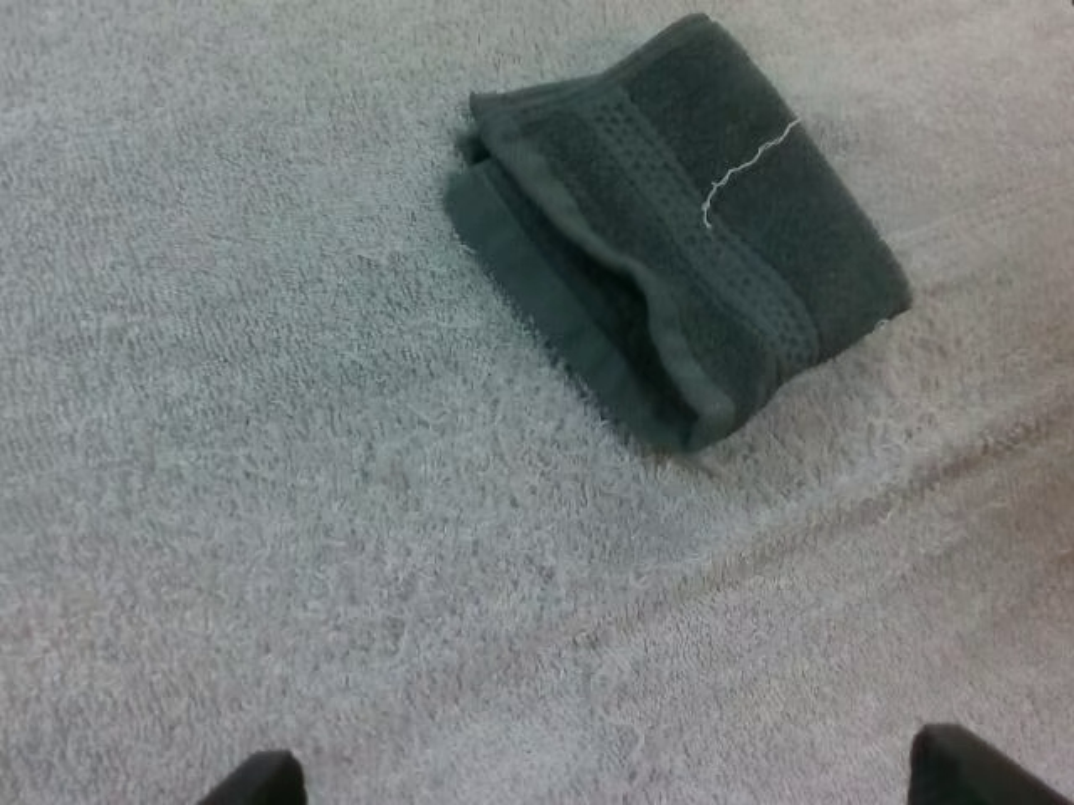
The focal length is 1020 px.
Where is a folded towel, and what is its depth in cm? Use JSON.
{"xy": [688, 233], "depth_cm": 34.0}
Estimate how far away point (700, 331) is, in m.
0.330
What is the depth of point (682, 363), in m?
0.323
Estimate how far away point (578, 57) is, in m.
0.374
